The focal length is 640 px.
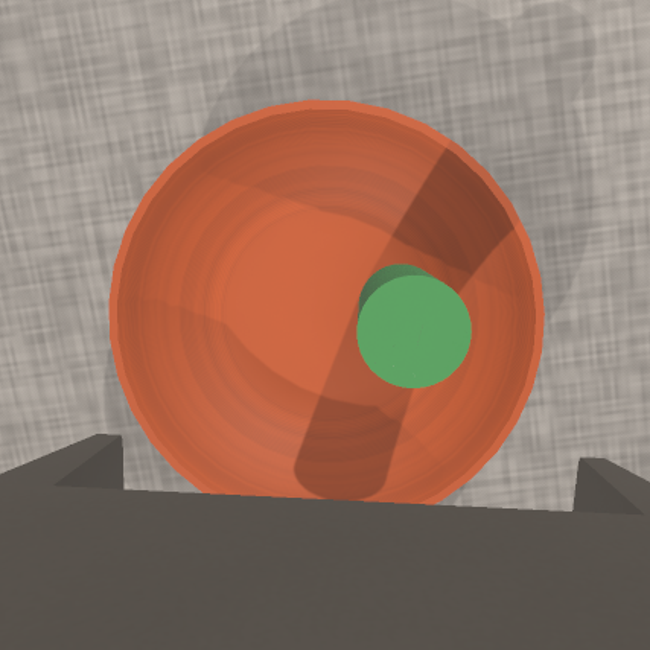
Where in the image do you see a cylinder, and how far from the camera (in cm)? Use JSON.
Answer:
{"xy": [411, 326], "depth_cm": 18.5}

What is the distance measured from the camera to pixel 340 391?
0.859ft

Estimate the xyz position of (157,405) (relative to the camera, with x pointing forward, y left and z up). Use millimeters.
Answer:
(242, 63, -30)

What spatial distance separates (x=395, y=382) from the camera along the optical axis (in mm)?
188

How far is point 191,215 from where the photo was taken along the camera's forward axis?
240 millimetres

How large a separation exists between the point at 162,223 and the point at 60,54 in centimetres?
8.4

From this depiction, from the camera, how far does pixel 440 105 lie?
0.248 meters

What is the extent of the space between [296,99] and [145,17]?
6.5cm

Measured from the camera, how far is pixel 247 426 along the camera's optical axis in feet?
0.847

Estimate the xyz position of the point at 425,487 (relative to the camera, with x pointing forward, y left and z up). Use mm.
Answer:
(238, -38, -61)

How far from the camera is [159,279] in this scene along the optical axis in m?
0.243

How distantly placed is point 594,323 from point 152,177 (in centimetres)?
18.7

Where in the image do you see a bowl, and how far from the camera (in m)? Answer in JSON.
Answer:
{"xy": [282, 303], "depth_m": 0.258}

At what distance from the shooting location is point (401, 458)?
0.250 metres

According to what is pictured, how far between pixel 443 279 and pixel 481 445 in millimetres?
65

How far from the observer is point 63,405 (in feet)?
0.899
